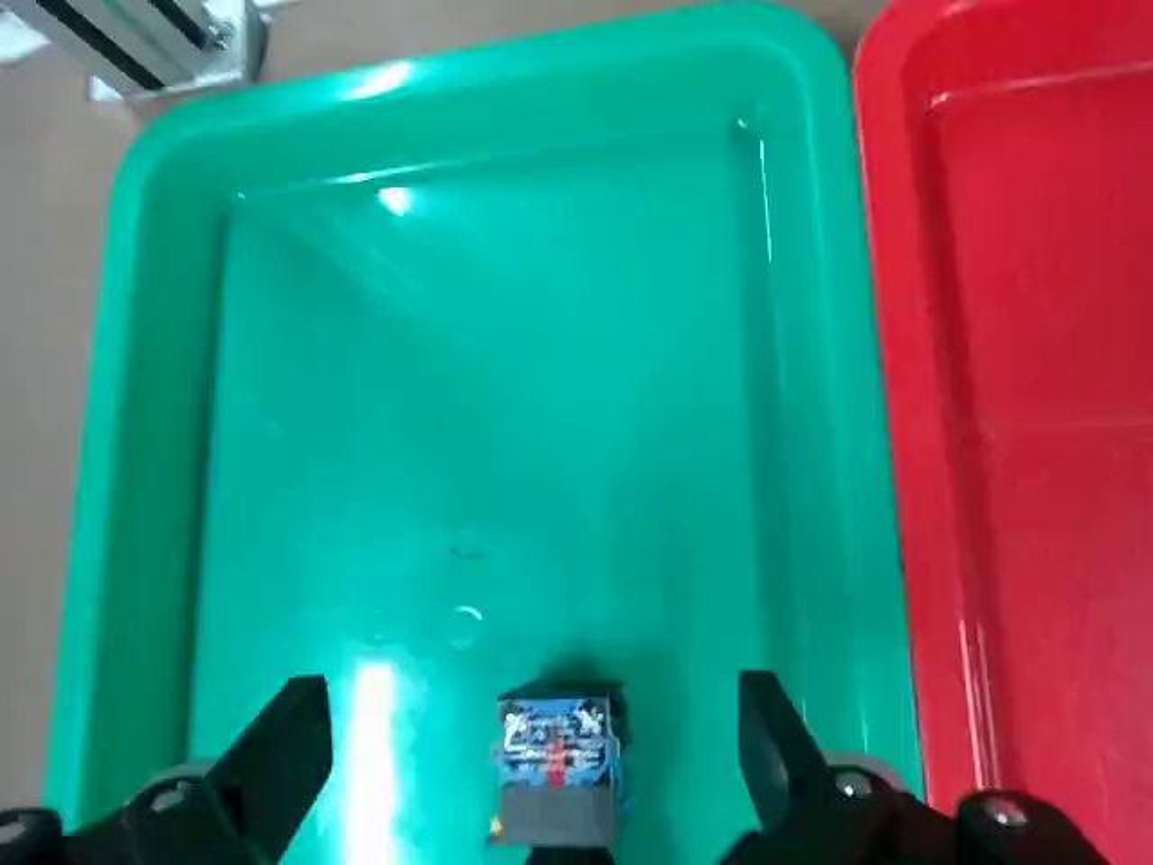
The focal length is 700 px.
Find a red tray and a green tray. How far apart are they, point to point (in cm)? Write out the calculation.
Red tray: at (1027, 361), depth ≈ 20.9 cm
Green tray: at (217, 467), depth ≈ 26.2 cm
Difference across the image ≈ 27.4 cm
Depth difference = 26.2 - 20.9 = 5.3 cm
Straight-line distance = √(difference across the image² + depth difference²) = √(27.4² + 5.3²) = 27.9 cm
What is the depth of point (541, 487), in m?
0.23
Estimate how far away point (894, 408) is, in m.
0.19
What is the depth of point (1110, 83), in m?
0.22
